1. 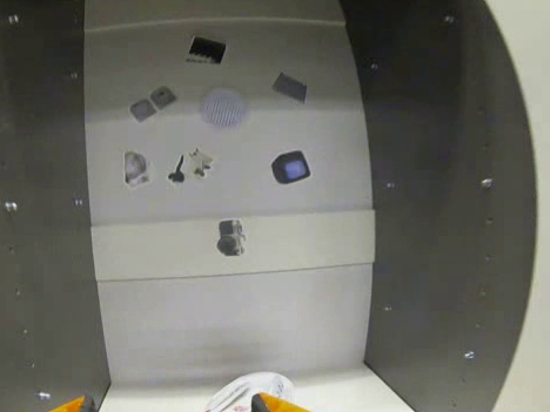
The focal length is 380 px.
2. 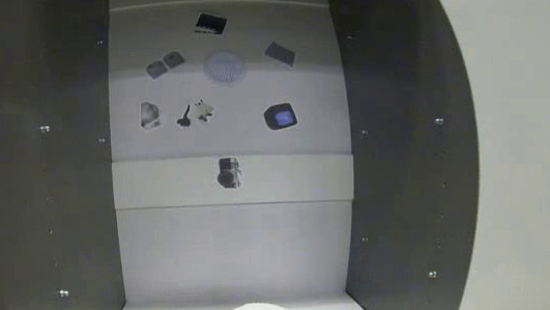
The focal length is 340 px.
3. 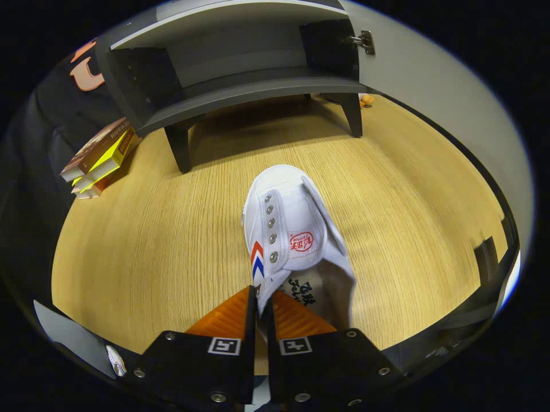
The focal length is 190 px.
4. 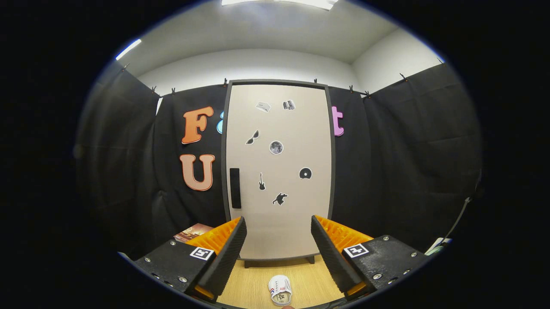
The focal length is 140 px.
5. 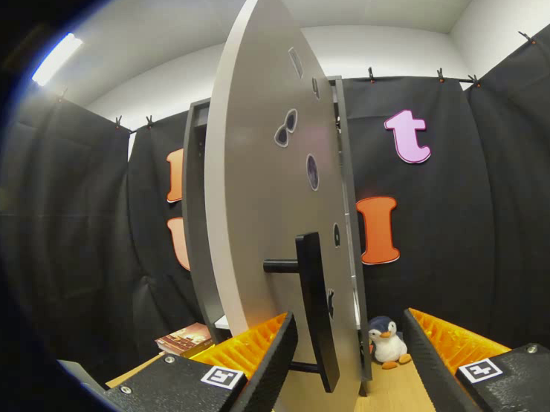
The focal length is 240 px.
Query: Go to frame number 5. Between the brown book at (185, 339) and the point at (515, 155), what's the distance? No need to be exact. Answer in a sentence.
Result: That's roughly 1501 mm.
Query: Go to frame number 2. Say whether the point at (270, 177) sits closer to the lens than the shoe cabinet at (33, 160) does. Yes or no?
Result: No.
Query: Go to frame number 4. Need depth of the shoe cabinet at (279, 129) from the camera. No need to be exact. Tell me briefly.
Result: Close to 397 mm.
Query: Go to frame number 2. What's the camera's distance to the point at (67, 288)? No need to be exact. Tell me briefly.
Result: Looks like 234 mm.
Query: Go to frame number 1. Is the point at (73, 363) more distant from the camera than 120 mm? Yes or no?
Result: Yes.
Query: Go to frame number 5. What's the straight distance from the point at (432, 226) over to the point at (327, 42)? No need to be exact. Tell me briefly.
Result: About 1346 mm, straight-line.
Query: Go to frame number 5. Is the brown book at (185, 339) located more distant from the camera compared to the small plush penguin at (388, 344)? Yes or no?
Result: Yes.
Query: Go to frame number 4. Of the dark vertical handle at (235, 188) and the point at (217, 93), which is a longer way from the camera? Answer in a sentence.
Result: The point at (217, 93) is more distant.
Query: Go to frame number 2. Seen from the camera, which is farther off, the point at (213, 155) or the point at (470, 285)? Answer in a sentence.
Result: I'd go with the point at (213, 155).
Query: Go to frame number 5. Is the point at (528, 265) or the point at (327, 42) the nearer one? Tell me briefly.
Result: the point at (528, 265)
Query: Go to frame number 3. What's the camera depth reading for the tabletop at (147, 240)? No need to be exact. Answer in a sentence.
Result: The depth is 226 mm.
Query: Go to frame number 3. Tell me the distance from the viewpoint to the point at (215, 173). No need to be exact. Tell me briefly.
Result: 293 mm or so.
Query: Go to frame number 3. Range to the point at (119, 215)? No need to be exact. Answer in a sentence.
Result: That's 267 mm.
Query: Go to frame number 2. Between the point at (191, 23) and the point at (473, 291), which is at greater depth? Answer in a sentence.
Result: I'd go with the point at (191, 23).
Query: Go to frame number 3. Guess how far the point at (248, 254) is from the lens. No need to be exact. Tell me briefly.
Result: Around 199 mm.
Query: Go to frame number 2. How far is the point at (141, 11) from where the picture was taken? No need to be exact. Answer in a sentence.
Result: It's roughly 473 mm from the lens.
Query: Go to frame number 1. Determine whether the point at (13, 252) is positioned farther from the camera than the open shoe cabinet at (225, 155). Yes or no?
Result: No.
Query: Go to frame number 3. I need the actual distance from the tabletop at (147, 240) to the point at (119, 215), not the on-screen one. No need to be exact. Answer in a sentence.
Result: My estimate is 123 mm.
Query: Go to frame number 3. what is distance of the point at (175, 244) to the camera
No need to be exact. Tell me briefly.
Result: Somewhere near 218 mm.
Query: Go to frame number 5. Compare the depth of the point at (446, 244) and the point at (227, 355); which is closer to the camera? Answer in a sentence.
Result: The point at (227, 355) is nearer.
